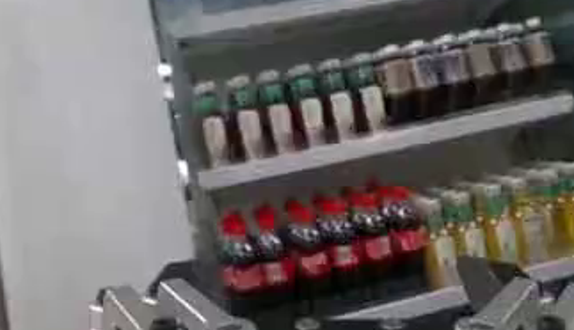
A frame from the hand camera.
Length of the straight line joining the surface at (39, 329) and the surface at (391, 105)? Measure in meters.
1.20

What distance is the surface at (39, 329) from the camera at? Measure in meters.
1.75

Please tell me the depth of the surface at (358, 68) as seen from the camera. Measure in meters.
1.33

Looking at this photo, what's the depth of the surface at (391, 105)? Measure in meters.
1.33

At what distance from the camera does the surface at (272, 295) appear? Measure in meters.
1.27

Compute the norm of the vector from the surface at (342, 229) to the surface at (564, 9). Measure in meters.
0.73

Is the surface at (564, 9) more than 0.9 metres from where the picture was taken? True or false?
true

Compute the depth of the surface at (521, 103) in camera coordinates. Measure in meters.
1.34

